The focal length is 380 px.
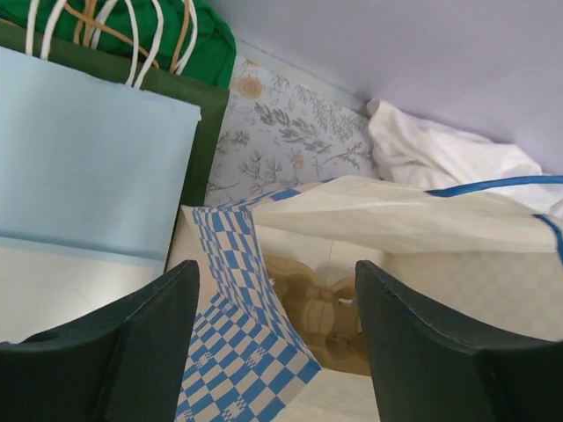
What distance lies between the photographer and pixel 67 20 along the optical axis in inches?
12.68

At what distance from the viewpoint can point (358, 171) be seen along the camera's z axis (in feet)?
1.630

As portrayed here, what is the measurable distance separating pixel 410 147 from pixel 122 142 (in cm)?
33.6

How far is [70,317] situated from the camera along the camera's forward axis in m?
0.357

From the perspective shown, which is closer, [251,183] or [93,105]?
[93,105]

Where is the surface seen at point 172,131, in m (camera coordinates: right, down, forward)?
(-0.104, -0.076, 0.363)

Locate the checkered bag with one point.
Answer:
[239,255]

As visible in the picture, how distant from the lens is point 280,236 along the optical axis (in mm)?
446

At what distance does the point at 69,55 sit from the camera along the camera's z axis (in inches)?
12.91

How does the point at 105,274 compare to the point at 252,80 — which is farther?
the point at 252,80

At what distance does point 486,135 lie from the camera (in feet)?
1.672

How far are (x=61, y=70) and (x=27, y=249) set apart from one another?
0.161m

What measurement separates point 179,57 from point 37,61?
0.394ft

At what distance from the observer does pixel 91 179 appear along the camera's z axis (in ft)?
1.145

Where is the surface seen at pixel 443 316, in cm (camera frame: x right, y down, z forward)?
(3.8, 2.5, 8.7)

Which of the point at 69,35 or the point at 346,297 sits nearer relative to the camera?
the point at 69,35

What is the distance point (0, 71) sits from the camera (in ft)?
1.012

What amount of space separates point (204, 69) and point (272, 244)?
214 mm
